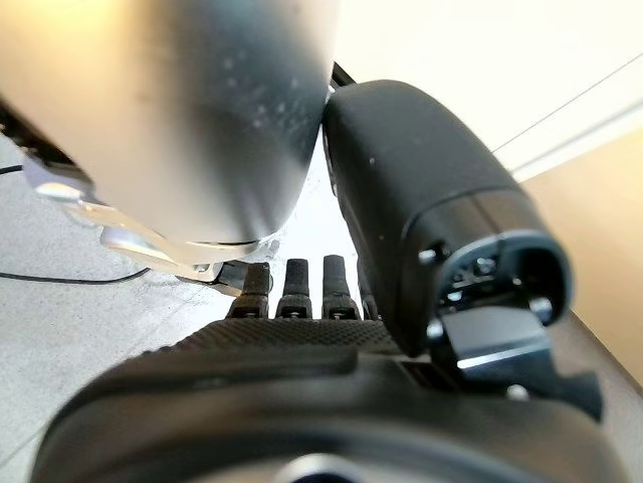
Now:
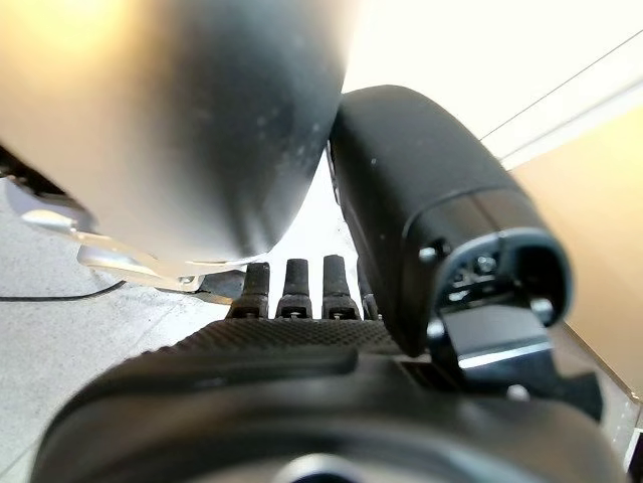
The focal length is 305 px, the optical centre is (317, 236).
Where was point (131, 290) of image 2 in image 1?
[153, 277]
